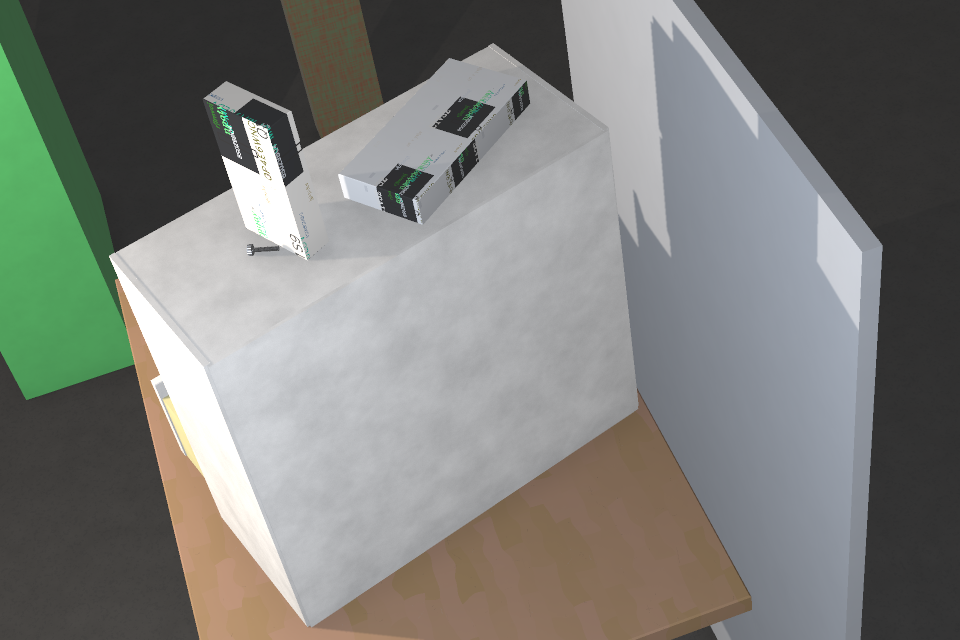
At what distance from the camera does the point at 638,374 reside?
2543 millimetres

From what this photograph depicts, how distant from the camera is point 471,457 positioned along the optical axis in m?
1.84

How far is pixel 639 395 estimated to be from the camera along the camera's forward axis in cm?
200.3

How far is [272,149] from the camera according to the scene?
4.885 ft

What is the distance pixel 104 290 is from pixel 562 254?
5.217 feet

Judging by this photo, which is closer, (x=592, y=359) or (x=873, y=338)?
(x=873, y=338)

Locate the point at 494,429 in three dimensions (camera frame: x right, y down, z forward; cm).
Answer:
(1.7, 12.6, 183.3)

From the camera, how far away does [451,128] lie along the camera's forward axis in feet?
5.42

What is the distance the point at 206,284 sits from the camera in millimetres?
1590

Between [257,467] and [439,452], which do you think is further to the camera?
[439,452]

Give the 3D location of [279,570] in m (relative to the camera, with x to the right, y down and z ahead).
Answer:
(-0.225, 0.280, 1.787)

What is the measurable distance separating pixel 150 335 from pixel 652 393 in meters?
1.02

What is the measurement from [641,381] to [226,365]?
44.59 inches

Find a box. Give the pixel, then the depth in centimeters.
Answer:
(267,169), 152.2 centimeters

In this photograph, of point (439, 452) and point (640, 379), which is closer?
point (439, 452)

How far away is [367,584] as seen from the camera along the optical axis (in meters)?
1.85

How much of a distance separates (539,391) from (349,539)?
10.87 inches

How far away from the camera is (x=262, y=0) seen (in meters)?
4.09
